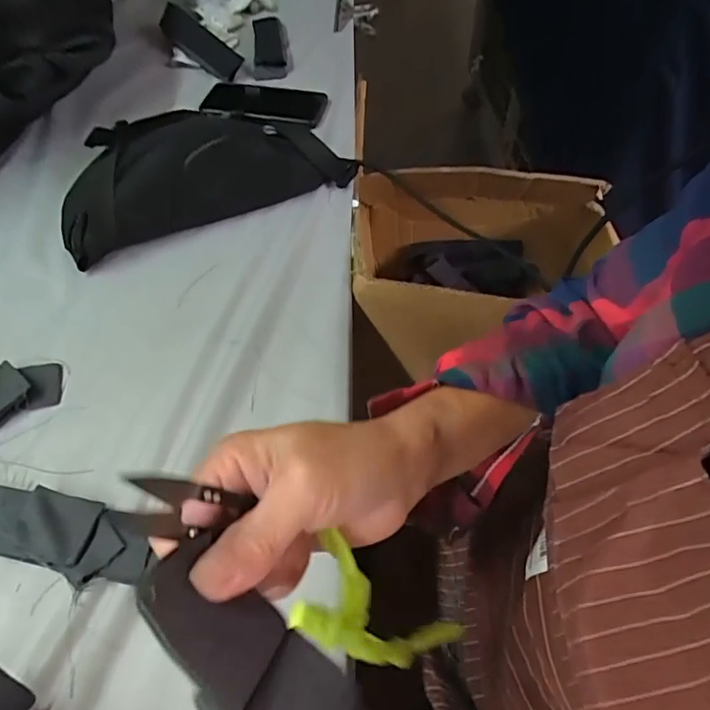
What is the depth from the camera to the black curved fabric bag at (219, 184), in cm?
56.0
